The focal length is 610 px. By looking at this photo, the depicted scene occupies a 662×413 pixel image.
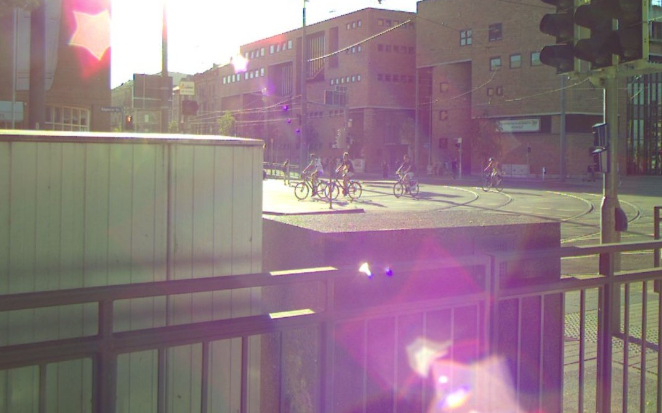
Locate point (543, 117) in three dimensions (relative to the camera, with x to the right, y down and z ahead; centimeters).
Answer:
(2536, -1023, 7265)

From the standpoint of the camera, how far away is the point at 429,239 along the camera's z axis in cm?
1154

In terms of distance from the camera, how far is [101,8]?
2649cm

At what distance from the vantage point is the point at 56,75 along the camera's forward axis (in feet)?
84.7

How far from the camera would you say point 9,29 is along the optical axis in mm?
20584

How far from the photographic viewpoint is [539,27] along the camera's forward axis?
533cm

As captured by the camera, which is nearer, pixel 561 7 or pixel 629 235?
pixel 561 7

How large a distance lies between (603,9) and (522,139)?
64.1 metres

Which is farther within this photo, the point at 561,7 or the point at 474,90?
the point at 474,90

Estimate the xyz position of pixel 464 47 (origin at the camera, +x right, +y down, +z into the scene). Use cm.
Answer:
(1573, -1809, 7075)

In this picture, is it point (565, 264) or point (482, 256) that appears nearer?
point (565, 264)

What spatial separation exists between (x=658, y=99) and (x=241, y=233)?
6604 cm

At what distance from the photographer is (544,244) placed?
11.2 meters

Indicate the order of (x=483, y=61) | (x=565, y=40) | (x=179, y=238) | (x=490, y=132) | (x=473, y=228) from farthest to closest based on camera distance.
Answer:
(x=483, y=61), (x=490, y=132), (x=473, y=228), (x=179, y=238), (x=565, y=40)

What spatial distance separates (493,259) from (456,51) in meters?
65.9

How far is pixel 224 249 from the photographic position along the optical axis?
998cm

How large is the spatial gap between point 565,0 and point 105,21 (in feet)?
83.4

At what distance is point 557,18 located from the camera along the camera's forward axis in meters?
5.20

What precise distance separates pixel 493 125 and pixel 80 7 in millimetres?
51957

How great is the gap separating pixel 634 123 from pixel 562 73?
67.8 metres

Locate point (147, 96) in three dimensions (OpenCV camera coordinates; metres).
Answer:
(-9.85, -5.68, 31.78)

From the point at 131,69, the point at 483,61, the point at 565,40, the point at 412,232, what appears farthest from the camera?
the point at 483,61

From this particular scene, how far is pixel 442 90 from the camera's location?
73.5 metres
